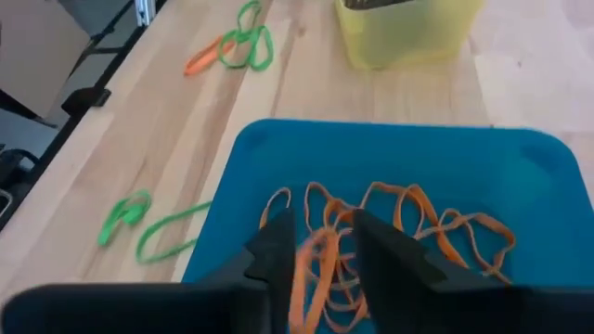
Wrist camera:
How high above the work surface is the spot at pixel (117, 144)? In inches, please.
0.0 inches

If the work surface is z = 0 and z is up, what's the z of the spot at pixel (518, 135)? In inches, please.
2.5 inches

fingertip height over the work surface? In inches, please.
4.2 inches

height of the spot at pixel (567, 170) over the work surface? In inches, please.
2.5 inches

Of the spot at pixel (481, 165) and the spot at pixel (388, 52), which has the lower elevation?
the spot at pixel (388, 52)

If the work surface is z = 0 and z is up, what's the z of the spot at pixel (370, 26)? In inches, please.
2.0 inches

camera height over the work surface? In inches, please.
8.2 inches

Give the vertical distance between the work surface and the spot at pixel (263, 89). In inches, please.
0.0 inches

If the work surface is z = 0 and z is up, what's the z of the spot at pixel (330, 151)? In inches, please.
1.8 inches

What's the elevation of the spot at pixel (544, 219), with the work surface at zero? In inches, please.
1.5 inches

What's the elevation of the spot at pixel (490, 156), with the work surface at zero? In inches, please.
2.0 inches

